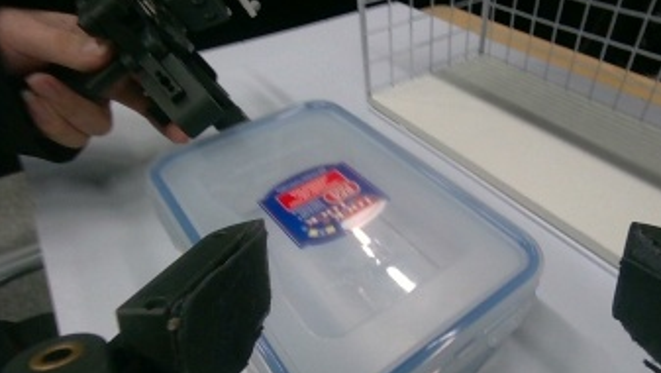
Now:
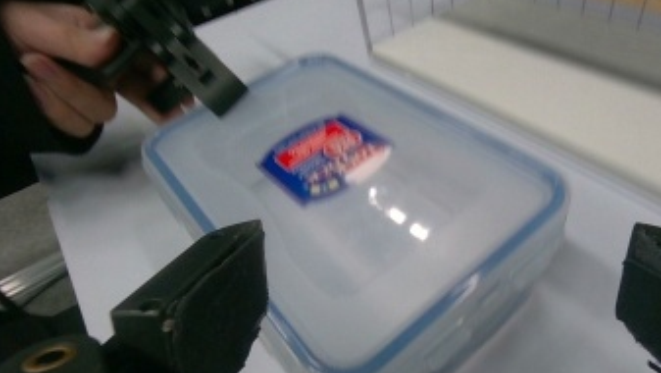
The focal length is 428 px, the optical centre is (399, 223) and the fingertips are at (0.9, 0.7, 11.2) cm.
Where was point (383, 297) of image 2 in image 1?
[368, 342]
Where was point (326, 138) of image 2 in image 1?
[326, 184]
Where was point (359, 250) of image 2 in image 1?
[350, 295]
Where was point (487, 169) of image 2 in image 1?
[472, 231]
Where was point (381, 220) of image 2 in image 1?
[372, 269]
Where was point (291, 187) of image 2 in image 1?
[290, 227]
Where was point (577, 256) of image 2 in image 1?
[546, 318]
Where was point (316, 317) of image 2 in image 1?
[305, 354]
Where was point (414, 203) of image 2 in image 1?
[404, 256]
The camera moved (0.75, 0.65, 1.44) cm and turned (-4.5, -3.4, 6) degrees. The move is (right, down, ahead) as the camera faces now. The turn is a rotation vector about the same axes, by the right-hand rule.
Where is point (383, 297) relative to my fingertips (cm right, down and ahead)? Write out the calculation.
Match in image 1: (368, 342)
Lens distortion: small
Without the rotation = (368, 342) rotated by (4.5, 3.4, -6) degrees = (404, 308)
Shift in x = 404 - 383 = 21 px
Pixels from centre = 404 - 399 = 5 px
Depth = (focal length * move right - pixels from centre * move ahead) / shift = (428 * 0.75 - 5 * 1.44) / 21 = (321 - 7.2) / 21 = 313.8 / 21 = 14.9 cm
Right of the camera = (x - centre x) * depth / focal length = (383 - 399) * 14.9 / 428 = -0.6 cm
Down from the camera = (y - centre y) * depth / focal length = (297 - 223) * 14.9 / 428 = 2.6 cm
From the fingertips = (right, down, depth) - fingertips = (-0.6, 2.6, 14.9) - (0.9, 0.7, 11.2) = (-1.5, 1.9, 3.7) cm
Between the fingers? no
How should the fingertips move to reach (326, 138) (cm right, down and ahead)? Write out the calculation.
Match in image 1: (326, 184)
Lens distortion: small
Without the rotation = (326, 184) rotated by (4.5, 3.4, -6) degrees = (346, 157)
Shift in x = 346 - 326 = 20 px
Pixels from centre = 346 - 399 = -53 px
Depth = (focal length * move right - pixels from centre * move ahead) / shift = (428 * 0.75 - (-53) * 1.44) / 20 = (321 - (-76.32)) / 20 = 397.32 / 20 = 19.9 cm
Right of the camera = (x - centre x) * depth / focal length = (326 - 399) * 19.9 / 428 = -3.4 cm
Down from the camera = (y - centre y) * depth / focal length = (138 - 223) * 19.9 / 428 = -4.0 cm
From the fingertips = (right, down, depth) - fingertips = (-3.4, -4.0, 19.9) - (0.9, 0.7, 11.2) = (-4.3, -4.7, 8.7) cm
Between the fingers? no
